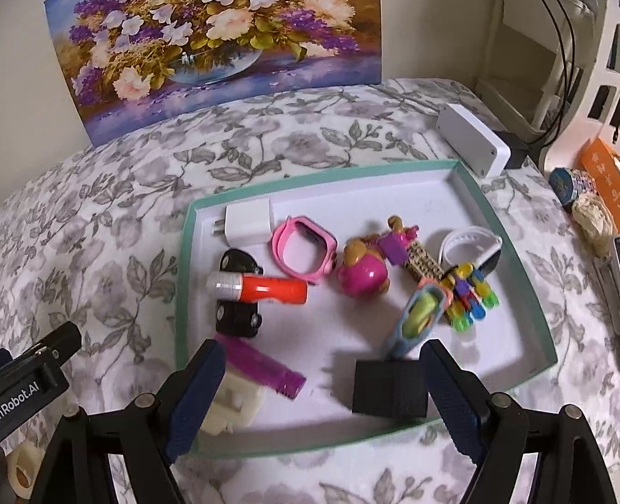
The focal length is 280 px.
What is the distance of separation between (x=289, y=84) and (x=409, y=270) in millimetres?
375

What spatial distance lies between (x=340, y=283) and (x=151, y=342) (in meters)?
0.179

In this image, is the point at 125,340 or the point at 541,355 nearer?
the point at 541,355

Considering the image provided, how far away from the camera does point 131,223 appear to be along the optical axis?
11.81 inches

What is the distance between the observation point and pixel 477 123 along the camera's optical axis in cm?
27.9

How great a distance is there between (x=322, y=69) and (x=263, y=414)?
1.577ft

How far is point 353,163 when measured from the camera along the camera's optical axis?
313 millimetres

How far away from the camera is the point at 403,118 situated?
359 millimetres

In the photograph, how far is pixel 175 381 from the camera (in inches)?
3.06

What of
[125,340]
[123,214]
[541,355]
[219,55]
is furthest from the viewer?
[219,55]

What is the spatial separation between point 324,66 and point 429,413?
489 millimetres

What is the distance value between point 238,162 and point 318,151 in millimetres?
99

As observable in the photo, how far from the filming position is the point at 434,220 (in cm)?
25.9

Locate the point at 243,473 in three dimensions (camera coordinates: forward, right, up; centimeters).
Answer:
(15.8, -5.1, -16.4)

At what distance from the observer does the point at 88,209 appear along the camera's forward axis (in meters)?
0.318

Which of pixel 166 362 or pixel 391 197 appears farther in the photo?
pixel 391 197

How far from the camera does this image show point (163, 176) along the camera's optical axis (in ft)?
1.106

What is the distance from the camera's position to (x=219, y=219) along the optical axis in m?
0.282

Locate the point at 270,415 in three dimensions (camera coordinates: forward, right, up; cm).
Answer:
(18.1, -3.0, -11.9)

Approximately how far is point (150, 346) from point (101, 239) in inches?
7.14

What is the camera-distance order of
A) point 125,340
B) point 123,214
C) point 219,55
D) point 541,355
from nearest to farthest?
point 541,355 → point 125,340 → point 123,214 → point 219,55

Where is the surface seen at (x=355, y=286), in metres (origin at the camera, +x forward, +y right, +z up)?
(0.197, 0.032, -0.025)
